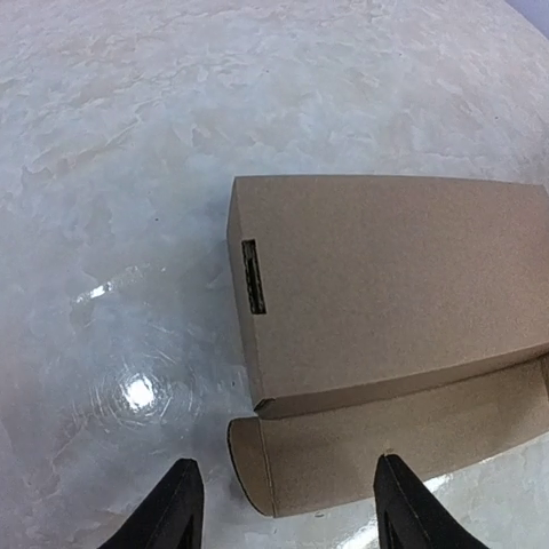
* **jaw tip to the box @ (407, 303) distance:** 3.4 inches.
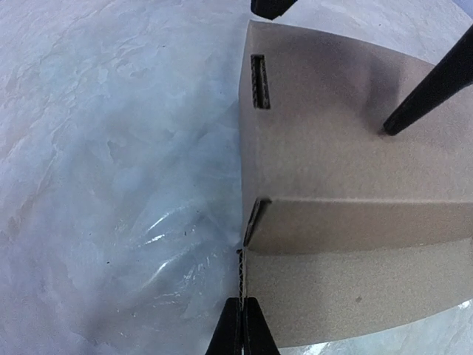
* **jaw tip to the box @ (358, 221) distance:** 2.2 inches.
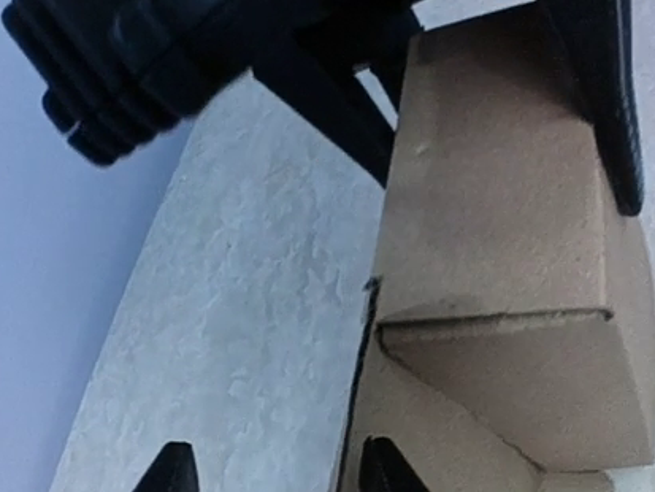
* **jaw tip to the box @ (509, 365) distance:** 2.0 inches.
